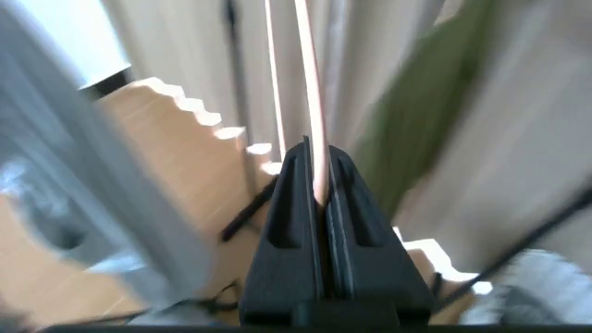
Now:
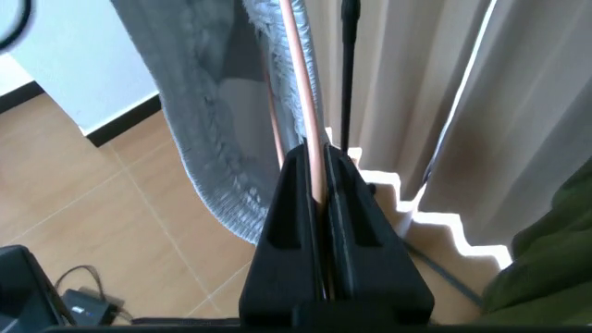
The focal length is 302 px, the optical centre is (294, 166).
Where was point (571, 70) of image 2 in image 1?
[400, 65]
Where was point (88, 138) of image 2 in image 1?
out of view
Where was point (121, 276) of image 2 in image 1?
[24, 287]
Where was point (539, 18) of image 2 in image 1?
[374, 26]
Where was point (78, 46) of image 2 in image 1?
out of view
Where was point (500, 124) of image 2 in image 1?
[367, 109]
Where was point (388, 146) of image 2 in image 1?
[292, 137]
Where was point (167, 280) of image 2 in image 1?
[81, 283]
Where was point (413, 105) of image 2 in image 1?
[305, 98]
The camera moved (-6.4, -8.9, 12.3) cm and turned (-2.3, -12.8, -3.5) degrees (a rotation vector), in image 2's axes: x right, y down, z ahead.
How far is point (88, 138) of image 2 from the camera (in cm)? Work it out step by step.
Match in image 1: out of view, so can't triangulate
Depth by eye ≈ 154.3 cm
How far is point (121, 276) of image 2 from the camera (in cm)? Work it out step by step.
Match in image 1: (24, 287)
Lens distortion: small
Without the rotation = (24, 287) rotated by (2.3, 12.8, 3.5) degrees = (124, 244)
Disparity in y = 244 − 276 = -32 px
Pixels from centre = 244 − 166 = 78 px
Depth = (focal length × move down − pixels from centre × move ahead) ÷ disparity = (302 × (-8.9) − 78 × 12.3) ÷ (-32) = (-2687.8 − 959.4) ÷ (-32) = -3647.2 ÷ (-32) = 114.0 cm
